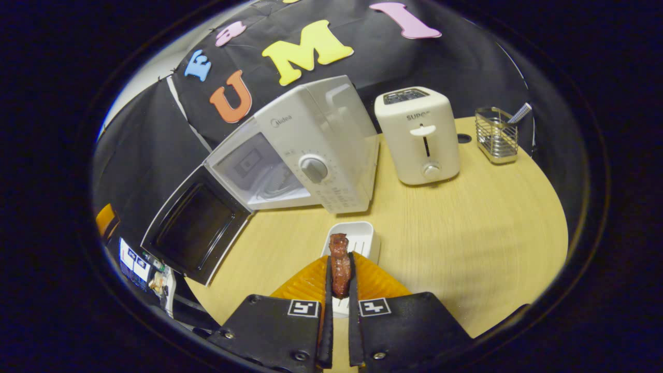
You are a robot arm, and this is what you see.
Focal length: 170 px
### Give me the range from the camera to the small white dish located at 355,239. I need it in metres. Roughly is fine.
0.25 m

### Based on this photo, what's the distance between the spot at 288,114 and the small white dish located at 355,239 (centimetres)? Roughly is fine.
22 cm

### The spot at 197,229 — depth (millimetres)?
357 mm

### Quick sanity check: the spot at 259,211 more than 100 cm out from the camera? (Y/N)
N

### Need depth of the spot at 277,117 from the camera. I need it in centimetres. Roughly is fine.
17 cm

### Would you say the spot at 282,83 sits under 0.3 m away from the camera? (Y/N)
N

